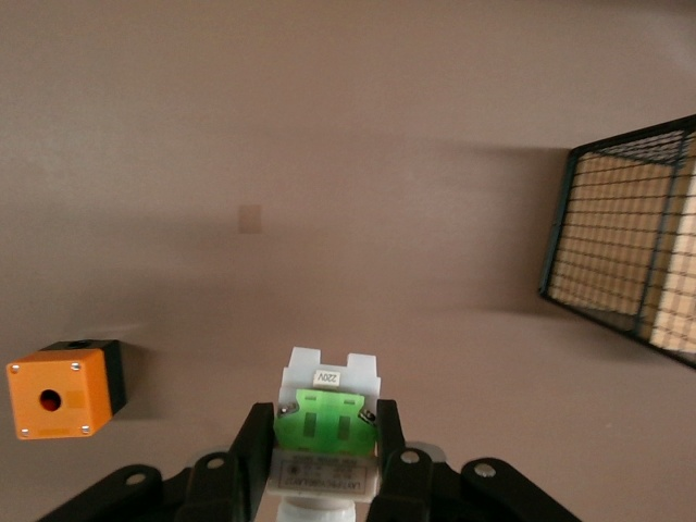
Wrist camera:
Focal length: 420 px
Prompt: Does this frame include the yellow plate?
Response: no

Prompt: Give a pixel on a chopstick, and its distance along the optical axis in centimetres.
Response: I can't find the chopstick in this picture.

